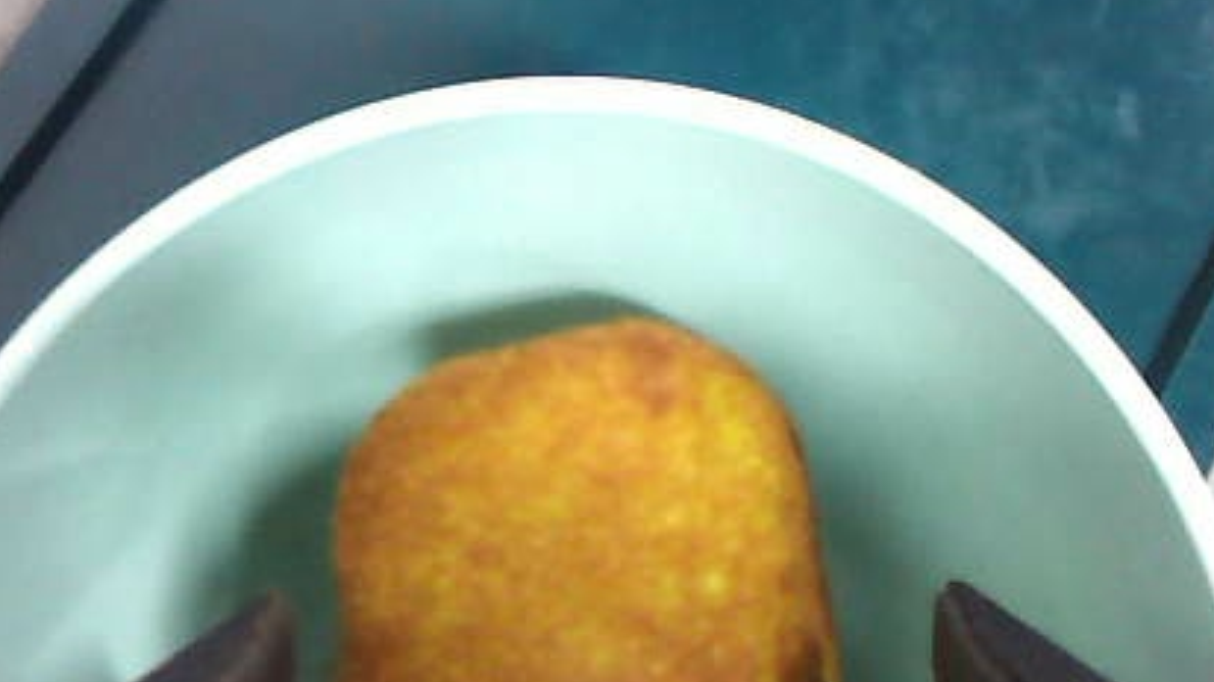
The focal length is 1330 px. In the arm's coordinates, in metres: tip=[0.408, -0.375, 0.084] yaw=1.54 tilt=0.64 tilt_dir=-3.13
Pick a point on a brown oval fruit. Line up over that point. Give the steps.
Brown oval fruit: at (583, 674)
Going straight down, the gripper lands at: (631, 629)
Error right in the picture ≈ -0.005 m
Error up in the picture ≈ -0.004 m
Picture right, in the arm's axes = (cos(yaw), sin(yaw)) = (cos(1.54), sin(1.54)) = (0.031, 1.000)
Picture up, in the arm's axes = (-sin(yaw), cos(yaw)) = (-1.000, 0.031)
Move = error right × picture right + error up × picture up = -0.005 × (0.031, 1.000) + (-0.004) × (-1.000, 0.031) = (0.004, -0.005) m
New position = tip + move = (0.408, -0.375) + (0.004, -0.005) = (0.412, -0.380) m
Distance to move = √(0.004² + (-0.005)²) = 0.006 m
Lined up to begin with (within 0.02 m)? 0.006 < 0.02, so yes
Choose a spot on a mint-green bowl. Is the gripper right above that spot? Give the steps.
Mint-green bowl: at (980, 398)
Going straight down, the gripper lands at: (631, 629)
Error right in the picture ≈ 0.035 m
Error up in the picture ≈ 0.023 m
Picture right, in the arm's axes = (cos(yaw), sin(yaw)) = (cos(1.54), sin(1.54)) = (0.031, 1.000)
Picture up, in the arm's axes = (-sin(yaw), cos(yaw)) = (-1.000, 0.031)
Move = error right × picture right + error up × picture up = 0.035 × (0.031, 1.000) + 0.023 × (-1.000, 0.031) = (-0.022, 0.036) m
New position = tip + move = (0.408, -0.375) + (-0.022, 0.036) = (0.386, -0.339) m
Distance to move = √((-0.022)² + 0.036²) = 0.042 m
Lined up (within 0.02 m)? 0.042 ≥ 0.02, so no
